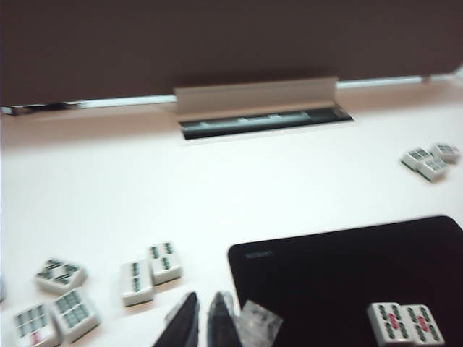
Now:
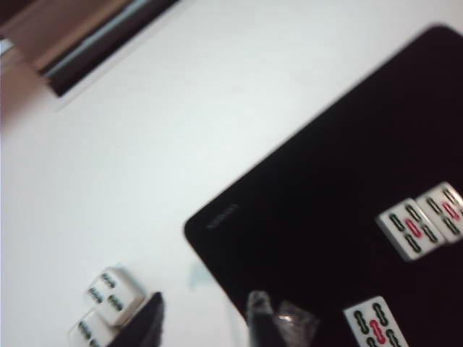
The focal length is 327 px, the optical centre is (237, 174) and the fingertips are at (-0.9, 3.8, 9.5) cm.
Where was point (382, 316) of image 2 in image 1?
out of view
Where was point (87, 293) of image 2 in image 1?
[149, 248]
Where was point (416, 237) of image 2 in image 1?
[393, 328]
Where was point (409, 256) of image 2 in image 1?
[384, 337]
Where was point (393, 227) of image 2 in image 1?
[379, 314]
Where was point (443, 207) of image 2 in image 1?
[418, 319]
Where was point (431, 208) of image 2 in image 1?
[409, 315]
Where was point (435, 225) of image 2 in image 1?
[409, 327]
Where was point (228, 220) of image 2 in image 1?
[262, 258]
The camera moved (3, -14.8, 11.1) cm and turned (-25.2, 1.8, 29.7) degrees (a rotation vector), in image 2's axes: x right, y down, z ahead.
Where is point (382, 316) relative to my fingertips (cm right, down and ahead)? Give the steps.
Match in image 1: out of view, so can't triangulate
Depth: about 26.1 cm
Right of the camera: about 11.4 cm
Down from the camera: about 11.2 cm
Offset = (right, down, depth) - fingertips = (11.4, 11.2, 26.1) - (-0.9, 3.8, 9.5) = (12.3, 7.4, 16.6) cm
Between the fingers? no
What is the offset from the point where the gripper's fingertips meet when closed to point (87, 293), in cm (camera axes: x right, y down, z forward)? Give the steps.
Match in image 1: (149, 248)
Lens distortion: small
Without the rotation = (149, 248) rotated by (25.2, -1.8, -29.7) degrees = (152, 145)
Parallax in y = 145 - 293 = -148 px
Pixels from centre = 145 - 174 = -29 px
Depth = (focal length * move down - pixels from centre * move ahead) / parallax = (327 * (-14.8) - (-29) * 11.1) / (-148) = (-4839.6 - (-321.9)) / (-148) = -4517.7 / (-148) = 30.5 cm
Right of the camera = (x - centre x) * depth / focal length = (87 - 237) * 30.5 / 327 = -14.0 cm
Down from the camera = (y - centre y) * depth / focal length = (293 - 174) * 30.5 / 327 = 11.1 cm
Offset = (right, down, depth) - fingertips = (-14.0, 11.1, 30.5) - (-0.9, 3.8, 9.5) = (-13.1, 7.3, 21.0) cm
Between the fingers? no
